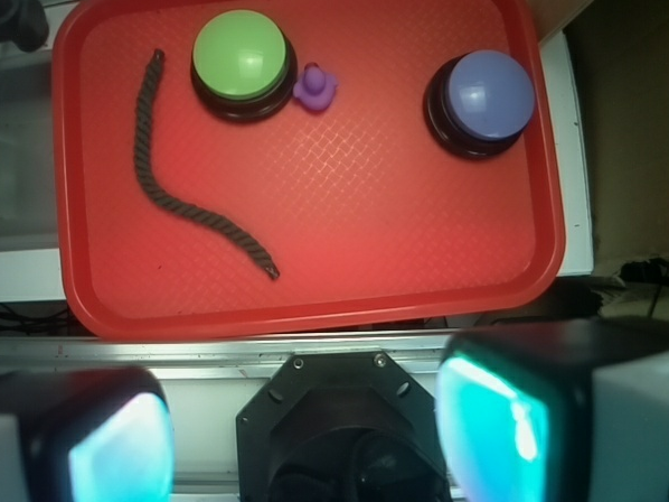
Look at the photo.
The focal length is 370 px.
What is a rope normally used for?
Tying or pulling things

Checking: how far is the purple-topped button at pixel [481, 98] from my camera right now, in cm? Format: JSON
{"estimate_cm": 28.3}

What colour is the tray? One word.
Red

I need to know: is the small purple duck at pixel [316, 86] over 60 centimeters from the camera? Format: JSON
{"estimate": false}

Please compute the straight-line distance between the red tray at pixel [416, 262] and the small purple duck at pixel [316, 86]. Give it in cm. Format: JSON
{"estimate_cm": 15.9}

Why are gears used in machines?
Gears pass on motion and can change its speed, force or direction.

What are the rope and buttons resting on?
They are resting on a plastic tray with a raised rim.

